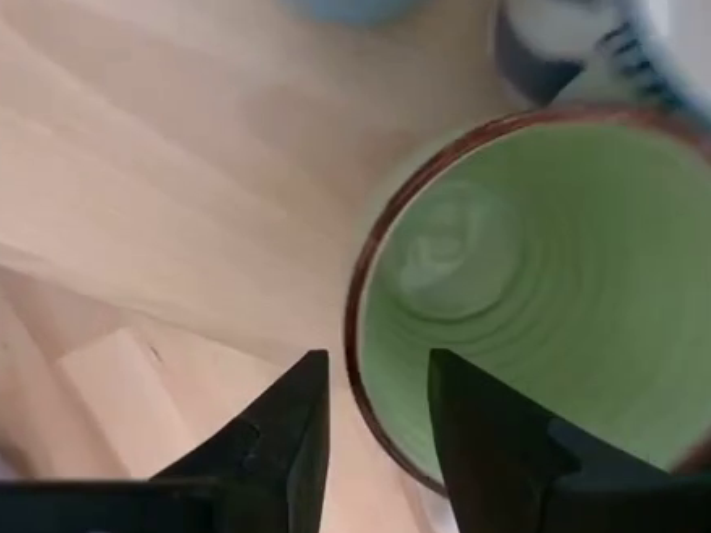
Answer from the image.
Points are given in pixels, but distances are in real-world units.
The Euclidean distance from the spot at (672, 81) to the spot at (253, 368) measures 8 inches.
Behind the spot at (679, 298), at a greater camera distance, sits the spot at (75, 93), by 2 inches.
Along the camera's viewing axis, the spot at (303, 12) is 7 inches out.
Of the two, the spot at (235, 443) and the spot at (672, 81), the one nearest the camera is the spot at (235, 443).
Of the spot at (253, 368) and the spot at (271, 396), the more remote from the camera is the spot at (253, 368).
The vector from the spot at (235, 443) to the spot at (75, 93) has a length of 7 inches.
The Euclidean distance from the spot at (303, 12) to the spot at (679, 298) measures 6 inches.
